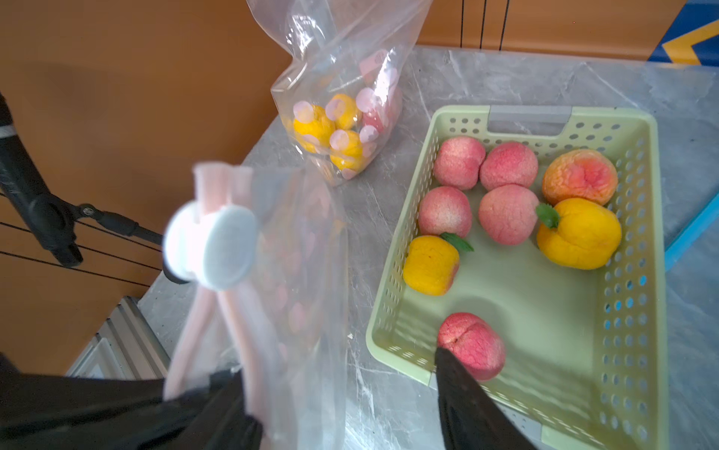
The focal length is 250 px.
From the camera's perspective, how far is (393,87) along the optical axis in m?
0.300

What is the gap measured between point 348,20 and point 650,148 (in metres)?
0.322

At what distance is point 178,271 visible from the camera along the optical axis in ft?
0.241

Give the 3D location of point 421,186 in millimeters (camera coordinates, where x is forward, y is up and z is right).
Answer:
(323, 39, 89)

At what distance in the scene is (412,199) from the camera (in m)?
0.299

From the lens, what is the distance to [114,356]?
0.450 m

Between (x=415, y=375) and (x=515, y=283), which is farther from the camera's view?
(x=515, y=283)

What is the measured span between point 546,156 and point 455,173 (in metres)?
0.109

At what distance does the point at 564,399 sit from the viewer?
244 mm

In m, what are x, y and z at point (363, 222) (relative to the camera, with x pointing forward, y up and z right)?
(0.394, -0.004, 0.019)

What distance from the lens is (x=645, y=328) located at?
0.640ft

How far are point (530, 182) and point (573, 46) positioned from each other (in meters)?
0.286

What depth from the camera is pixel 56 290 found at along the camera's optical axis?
0.423 meters

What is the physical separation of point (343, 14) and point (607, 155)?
12.91 inches

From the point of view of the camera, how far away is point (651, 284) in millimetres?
199

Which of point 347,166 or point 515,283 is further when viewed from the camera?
point 347,166

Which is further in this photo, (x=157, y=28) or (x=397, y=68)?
(x=157, y=28)

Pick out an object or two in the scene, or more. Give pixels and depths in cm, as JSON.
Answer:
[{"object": "green basket", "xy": [630, 241], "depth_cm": 23.0}]
